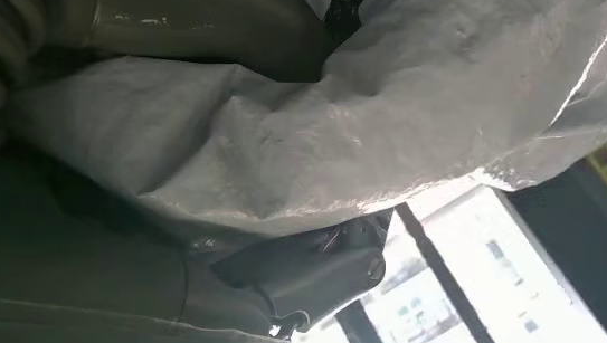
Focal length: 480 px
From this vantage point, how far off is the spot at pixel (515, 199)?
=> 315 millimetres
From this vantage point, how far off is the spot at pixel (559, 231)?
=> 302 millimetres
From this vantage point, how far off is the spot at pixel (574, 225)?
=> 300 millimetres
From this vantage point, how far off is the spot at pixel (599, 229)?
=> 294 millimetres
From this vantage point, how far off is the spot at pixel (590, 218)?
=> 297 millimetres
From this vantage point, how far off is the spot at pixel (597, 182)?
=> 301 millimetres
